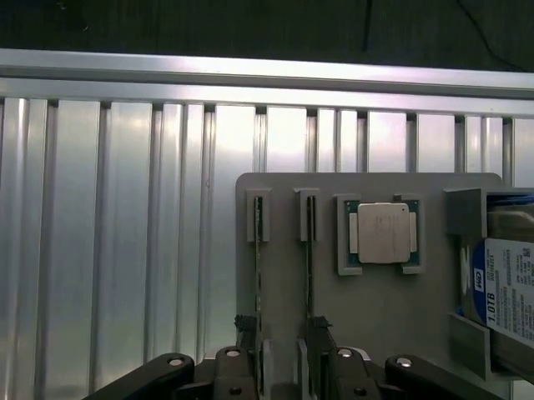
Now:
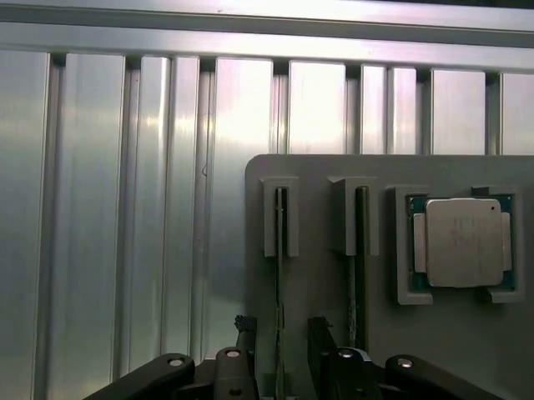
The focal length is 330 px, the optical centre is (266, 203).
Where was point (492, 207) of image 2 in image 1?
[403, 209]
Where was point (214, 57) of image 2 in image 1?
[214, 103]
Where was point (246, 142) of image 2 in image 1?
[236, 163]
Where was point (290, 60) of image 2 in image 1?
[267, 105]
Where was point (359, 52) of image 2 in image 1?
[316, 100]
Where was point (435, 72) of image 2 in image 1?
[370, 113]
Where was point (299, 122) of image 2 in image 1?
[273, 149]
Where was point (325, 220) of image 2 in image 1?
[291, 218]
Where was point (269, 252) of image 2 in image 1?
[250, 238]
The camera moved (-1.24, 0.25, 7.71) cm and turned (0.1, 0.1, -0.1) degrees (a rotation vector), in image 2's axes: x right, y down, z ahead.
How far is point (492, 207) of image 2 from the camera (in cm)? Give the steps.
Same point in image 1: (403, 209)
Lens distortion: small
Without the rotation = (403, 209) rotated by (-0.1, -0.1, 0.1) degrees = (402, 210)
Parallax in x = 402 - 492 = -90 px
Pixels from centre = 402 - 266 = 136 px
Depth = (focal length * move right - pixels from centre * move ahead) / parallax = (330 * (-1.24) - 136 * 7.71) / (-90) = (-409.2 - 1048.56) / (-90) = -1457.76 / (-90) = 16.2 cm
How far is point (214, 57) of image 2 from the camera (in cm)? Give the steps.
Same point in image 1: (214, 103)
Lens distortion: small
Without the rotation = (214, 103) rotated by (-0.1, -0.1, 0.1) degrees = (214, 104)
Parallax in y = 104 - 57 = 47 px
Pixels from centre = 104 - 203 = -99 px
Depth = (focal length * move down - pixels from centre * move ahead) / parallax = (330 * 0.25 - (-99) * 7.71) / 47 = (82.5 - (-763.29)) / 47 = 845.79 / 47 = 18.0 cm
